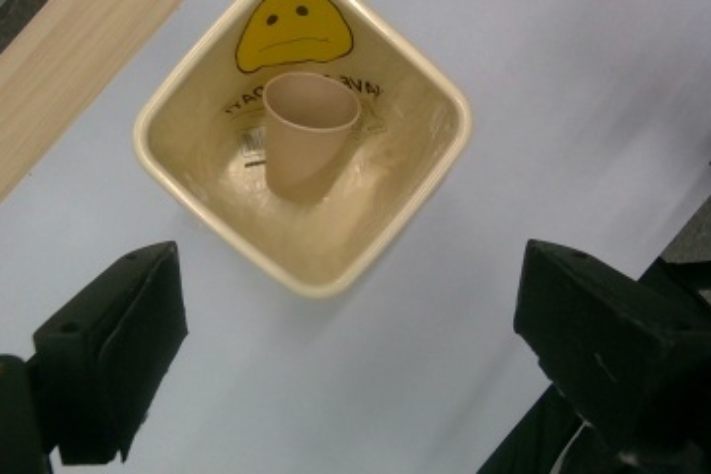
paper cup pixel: (x=307, y=135)
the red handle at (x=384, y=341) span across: Not in frame
